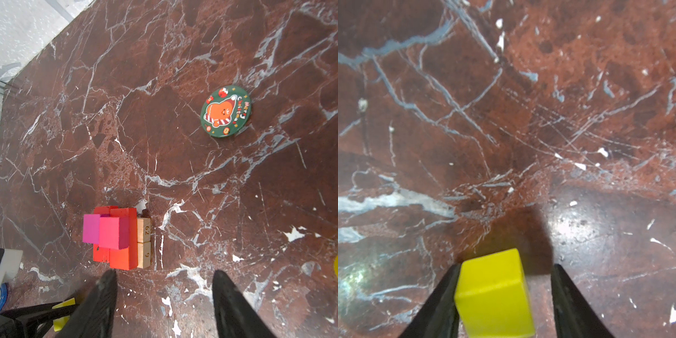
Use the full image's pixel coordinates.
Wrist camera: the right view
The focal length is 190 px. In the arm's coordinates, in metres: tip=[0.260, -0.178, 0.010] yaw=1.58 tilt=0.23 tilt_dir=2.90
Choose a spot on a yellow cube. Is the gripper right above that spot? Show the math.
Yellow cube: pixel (494, 295)
Going straight down, the gripper lands at: (507, 278)
Offset right in the image ≈ -0.006 m
Offset up in the image ≈ 0.008 m, ignoring height (the point only appears below the landing spot because of the viewpoint)
Image right, in the arm's axes = (cos(yaw), sin(yaw)) = (cos(1.58), sin(1.58)) = (-0.009, 1.000)
Image up, in the arm's axes = (-sin(yaw), cos(yaw)) = (-1.000, -0.009)
Move = offset right × image right + offset up × image up = -0.006 × (-0.009, 1.000) + 0.008 × (-1.000, -0.009) = (-0.008, -0.006) m
Target = tip + move = (0.260, -0.178) + (-0.008, -0.006) = (0.252, -0.184) m
Distance to move = √((-0.008)² + (-0.006)²) = 0.010 m
Lined up (within 0.02 m)? 0.010 < 0.02, so yes
